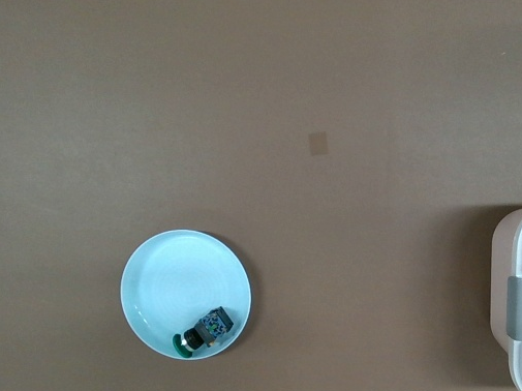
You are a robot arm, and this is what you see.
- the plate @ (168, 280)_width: 18 centimetres
